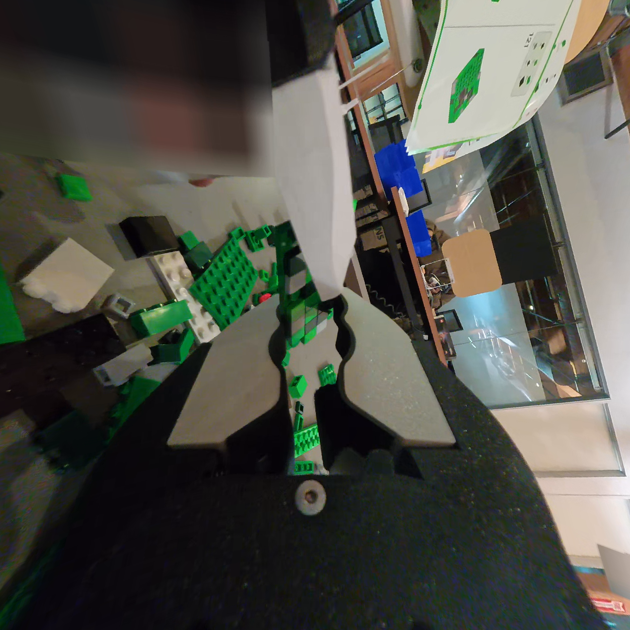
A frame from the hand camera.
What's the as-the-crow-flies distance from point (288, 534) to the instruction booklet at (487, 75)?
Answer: 17.4 in
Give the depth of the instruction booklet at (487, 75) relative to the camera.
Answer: 11.6 in
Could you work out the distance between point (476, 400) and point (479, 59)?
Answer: 15.0 in
